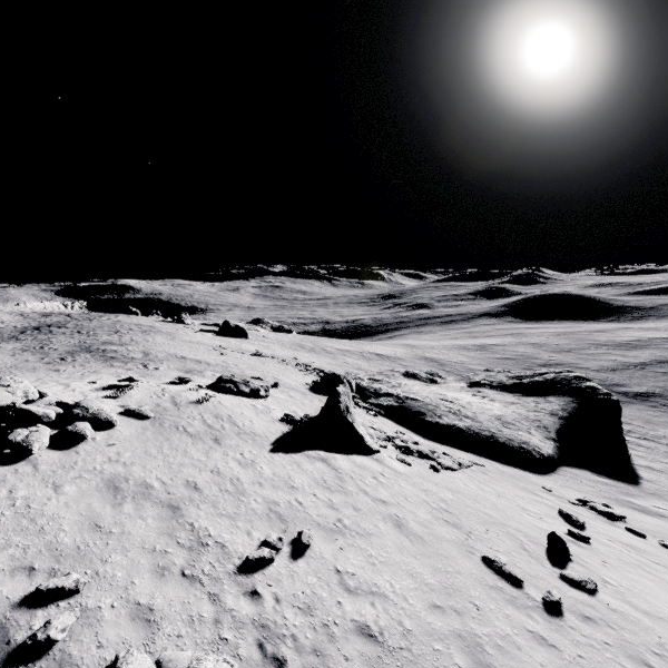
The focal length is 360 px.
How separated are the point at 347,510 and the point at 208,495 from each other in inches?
169

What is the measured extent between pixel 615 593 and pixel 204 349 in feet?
126

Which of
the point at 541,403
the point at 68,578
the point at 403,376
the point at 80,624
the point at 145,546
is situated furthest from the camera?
the point at 403,376

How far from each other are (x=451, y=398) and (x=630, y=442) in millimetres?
17009

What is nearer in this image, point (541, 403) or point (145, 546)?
point (145, 546)

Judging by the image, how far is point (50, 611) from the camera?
6.02 metres

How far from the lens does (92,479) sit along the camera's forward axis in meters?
9.50

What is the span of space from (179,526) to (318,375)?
31.8 metres

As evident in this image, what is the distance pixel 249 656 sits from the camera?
622 cm

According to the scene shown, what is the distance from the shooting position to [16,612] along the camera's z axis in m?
5.84

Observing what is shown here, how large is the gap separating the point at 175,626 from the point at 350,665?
10.7 ft

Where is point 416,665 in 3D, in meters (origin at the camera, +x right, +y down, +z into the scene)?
(1.58, 6.36, 6.83)

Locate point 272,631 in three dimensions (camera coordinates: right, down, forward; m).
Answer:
(-1.19, 5.72, 6.77)

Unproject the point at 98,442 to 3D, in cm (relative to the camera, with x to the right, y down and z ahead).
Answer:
(-758, 353, 1128)

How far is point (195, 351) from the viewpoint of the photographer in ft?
126

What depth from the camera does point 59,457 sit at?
10053 mm

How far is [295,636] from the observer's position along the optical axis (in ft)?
22.4

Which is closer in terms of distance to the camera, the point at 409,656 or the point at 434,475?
the point at 409,656

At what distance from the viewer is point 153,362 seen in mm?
29559

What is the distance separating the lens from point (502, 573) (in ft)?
33.2

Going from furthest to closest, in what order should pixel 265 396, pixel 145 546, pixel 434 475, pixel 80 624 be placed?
pixel 265 396 > pixel 434 475 > pixel 145 546 > pixel 80 624

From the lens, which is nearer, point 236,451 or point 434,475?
point 236,451

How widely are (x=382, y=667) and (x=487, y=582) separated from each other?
174 inches
